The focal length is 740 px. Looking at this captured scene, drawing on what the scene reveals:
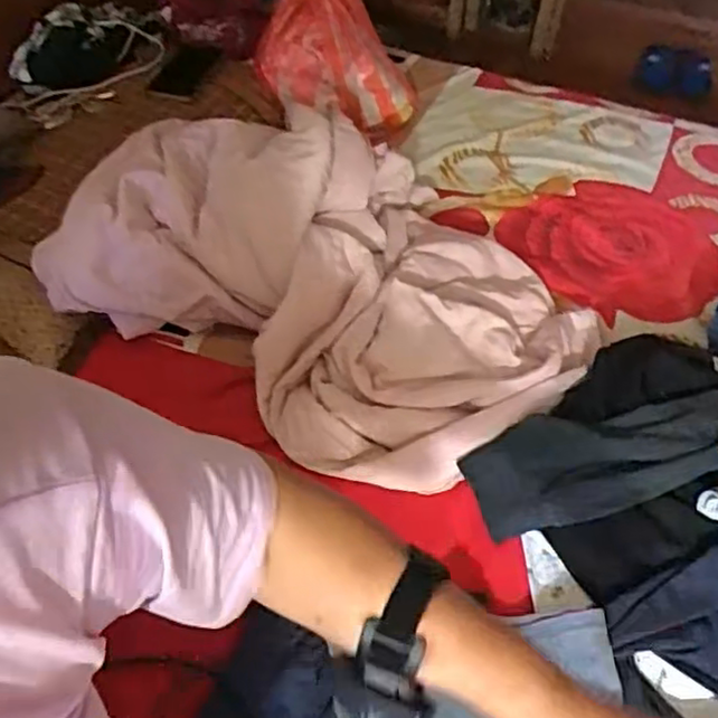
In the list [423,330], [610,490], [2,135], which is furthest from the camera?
[2,135]

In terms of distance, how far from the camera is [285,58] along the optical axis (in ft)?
3.573

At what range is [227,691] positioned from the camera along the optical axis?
631 mm

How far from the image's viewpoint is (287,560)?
419 millimetres

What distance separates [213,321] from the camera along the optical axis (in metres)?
0.903

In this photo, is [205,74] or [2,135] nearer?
[2,135]

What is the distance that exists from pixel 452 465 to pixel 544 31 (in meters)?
1.875

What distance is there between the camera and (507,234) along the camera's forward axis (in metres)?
1.037

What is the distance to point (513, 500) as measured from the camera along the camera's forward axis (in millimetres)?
737

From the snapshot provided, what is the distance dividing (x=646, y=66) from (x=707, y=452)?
77.15 inches

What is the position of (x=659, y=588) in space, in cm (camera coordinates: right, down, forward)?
(26.3, 20.1, 65.0)

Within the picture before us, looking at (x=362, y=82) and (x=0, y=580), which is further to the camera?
(x=362, y=82)

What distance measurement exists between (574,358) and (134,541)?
656 millimetres

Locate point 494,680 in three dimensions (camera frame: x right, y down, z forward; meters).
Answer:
(0.072, 0.169, 0.391)

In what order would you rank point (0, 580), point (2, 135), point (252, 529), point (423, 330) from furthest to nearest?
point (2, 135) → point (423, 330) → point (252, 529) → point (0, 580)

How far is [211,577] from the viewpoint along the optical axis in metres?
0.374

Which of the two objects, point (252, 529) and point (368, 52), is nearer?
point (252, 529)

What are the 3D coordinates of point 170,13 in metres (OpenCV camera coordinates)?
(-0.328, -0.600, 1.290)

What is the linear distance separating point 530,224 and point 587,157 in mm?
206

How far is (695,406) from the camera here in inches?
28.53

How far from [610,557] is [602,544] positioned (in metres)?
0.014

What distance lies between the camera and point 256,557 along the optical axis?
40.9cm

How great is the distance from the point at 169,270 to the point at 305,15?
50.7 centimetres
